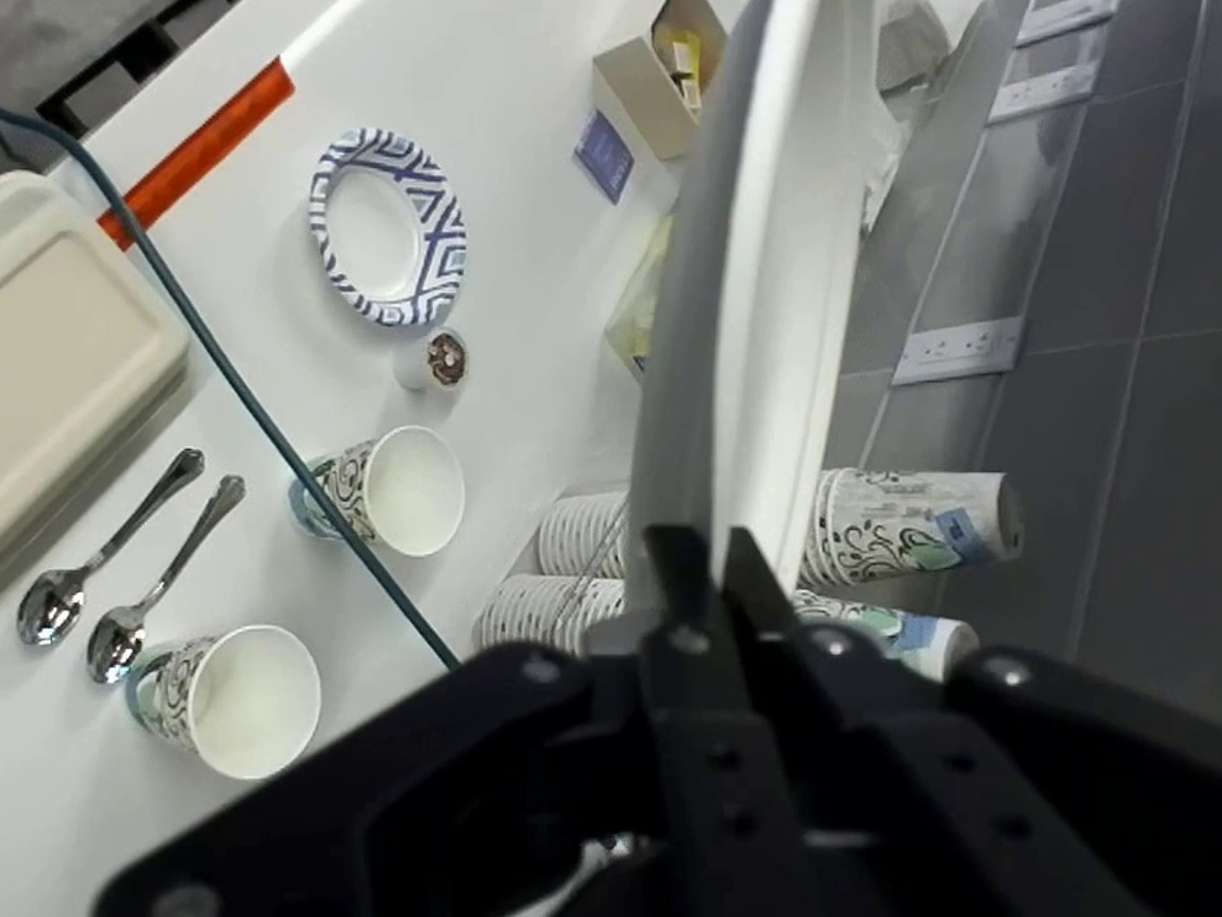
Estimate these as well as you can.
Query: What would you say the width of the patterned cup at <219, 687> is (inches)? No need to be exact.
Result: 4 in.
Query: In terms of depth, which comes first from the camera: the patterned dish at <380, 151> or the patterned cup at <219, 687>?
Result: The patterned cup.
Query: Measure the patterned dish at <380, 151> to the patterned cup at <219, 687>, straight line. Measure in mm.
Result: 438 mm.
